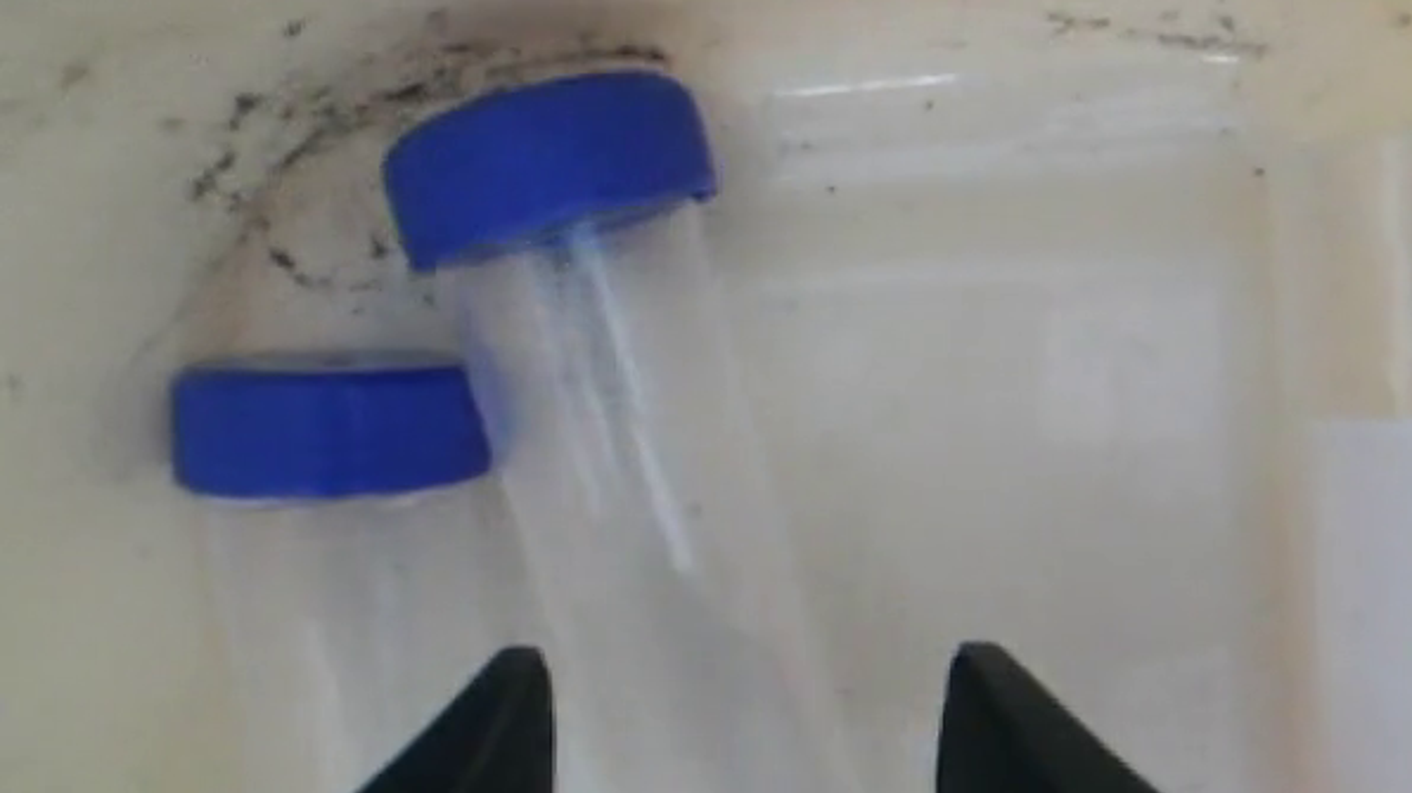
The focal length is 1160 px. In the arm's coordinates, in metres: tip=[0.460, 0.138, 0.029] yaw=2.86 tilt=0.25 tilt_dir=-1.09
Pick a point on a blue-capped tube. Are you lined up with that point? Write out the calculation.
Blue-capped tube: at (621, 472)
Going straight down, the gripper lands at: (790, 616)
Error right in the picture: about -0.022 m
Error up in the picture: about 0.019 m
Picture right, in the arm's axes = (cos(yaw), sin(yaw)) = (cos(2.86), sin(2.86)) = (-0.961, 0.278)
Picture up, in the arm's axes = (-sin(yaw), cos(yaw)) = (-0.278, -0.961)
Move = error right * picture right + error up * picture up = -0.022 * (-0.961, 0.278) + 0.019 * (-0.278, -0.961) = (0.016, -0.024) m
Goal = tip + move = (0.460, 0.138) + (0.016, -0.024) = (0.476, 0.114) m
Distance to move = sqrt(0.016^2 + (-0.024)^2) = 0.029 m
Lined up (within 0.02 m)? 0.029 >= 0.02, so no
